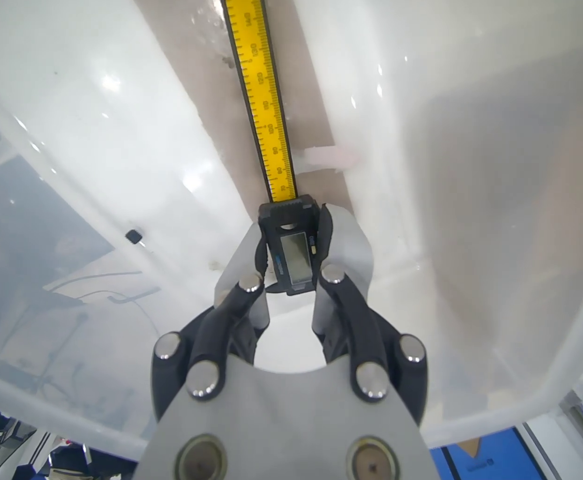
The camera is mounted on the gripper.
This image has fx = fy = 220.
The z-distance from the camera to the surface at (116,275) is six inches.
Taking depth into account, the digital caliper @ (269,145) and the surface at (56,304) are nine inches apart.
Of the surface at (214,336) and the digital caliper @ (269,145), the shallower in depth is the surface at (214,336).
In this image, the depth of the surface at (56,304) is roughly seven inches.
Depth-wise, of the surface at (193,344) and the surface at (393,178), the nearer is the surface at (193,344).
